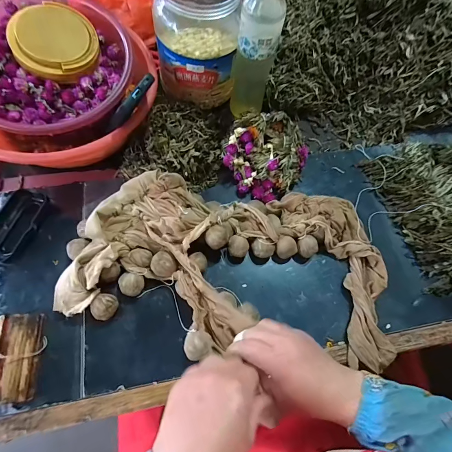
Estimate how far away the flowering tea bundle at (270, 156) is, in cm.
47.8
